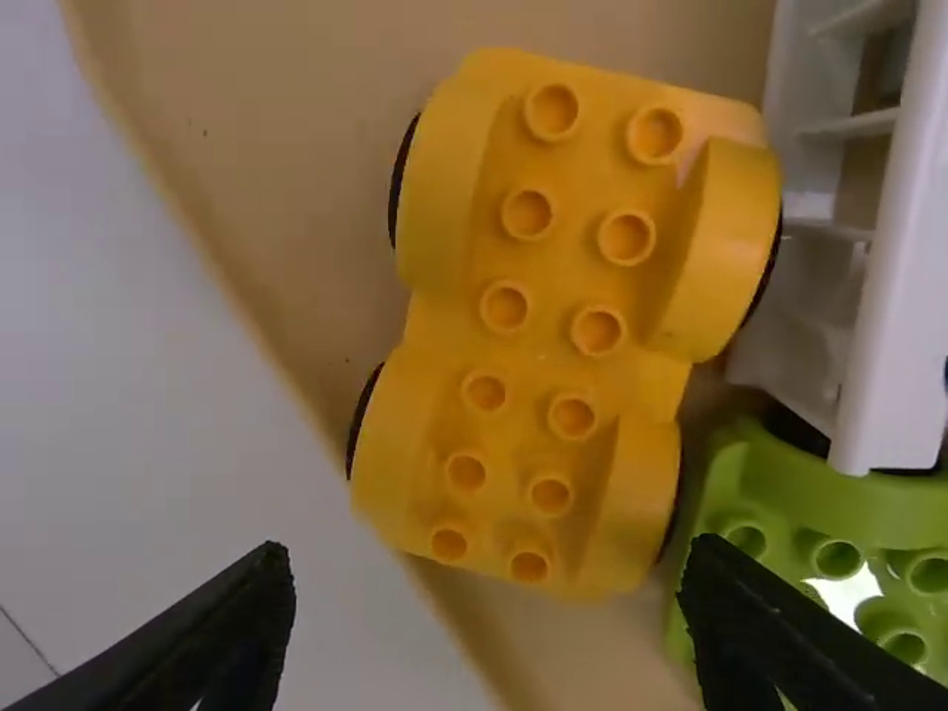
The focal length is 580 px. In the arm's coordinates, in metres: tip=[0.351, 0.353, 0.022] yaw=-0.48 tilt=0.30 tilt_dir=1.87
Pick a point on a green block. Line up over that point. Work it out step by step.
Green block: at (861, 544)
Where the gripper would land: (503, 533)
Offset right in the image ≈ 0.060 m
Offset up in the image ≈ 0.003 m
Image right, in the arm's axes = (cos(yaw), sin(yaw)) = (cos(-0.48), sin(-0.48)) = (0.887, -0.462)
Image up, in the arm's axes = (-sin(yaw), cos(yaw)) = (0.462, 0.887)
Move = offset right * image right + offset up * image up = 0.060 * (0.887, -0.462) + 0.003 * (0.462, 0.887) = (0.055, -0.025) m
Target = tip + move = (0.351, 0.353) + (0.055, -0.025) = (0.406, 0.328) m
Distance to move = sqrt(0.055^2 + (-0.025)^2) = 0.060 m
Already lined up (within 0.02 m)? 0.060 >= 0.02, so no
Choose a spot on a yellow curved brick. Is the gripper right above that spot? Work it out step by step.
Yellow curved brick: at (587, 211)
Where the gripper would land: (503, 533)
Offset right in the image ≈ 0.014 m
Offset up in the image ≈ 0.058 m
Image right, in the arm's axes = (cos(yaw), sin(yaw)) = (cos(-0.48), sin(-0.48)) = (0.887, -0.462)
Image up, in the arm's axes = (-sin(yaw), cos(yaw)) = (0.462, 0.887)
Move = offset right * image right + offset up * image up = 0.014 * (0.887, -0.462) + 0.058 * (0.462, 0.887) = (0.039, 0.045) m
Target = tip + move = (0.351, 0.353) + (0.039, 0.045) = (0.390, 0.398) m
Distance to move = sqrt(0.039^2 + 0.045^2) = 0.060 m
Lined up (within 0.02 m)? 0.060 >= 0.02, so no
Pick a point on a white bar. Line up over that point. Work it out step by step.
White bar: at (877, 122)
Where the gripper would land: (503, 533)
Offset right in the image ≈ 0.052 m
Offset up in the image ≈ 0.069 m
Image right, in the arm's axes = (cos(yaw), sin(yaw)) = (cos(-0.48), sin(-0.48)) = (0.887, -0.462)
Image up, in the arm's axes = (-sin(yaw), cos(yaw)) = (0.462, 0.887)
Move = offset right * image right + offset up * image up = 0.052 * (0.887, -0.462) + 0.069 * (0.462, 0.887) = (0.078, 0.037) m
Target = tip + move = (0.351, 0.353) + (0.078, 0.037) = (0.429, 0.390) m
Distance to move = sqrt(0.078^2 + 0.037^2) = 0.086 m
Already lined up (within 0.02 m)? 0.086 >= 0.02, so no
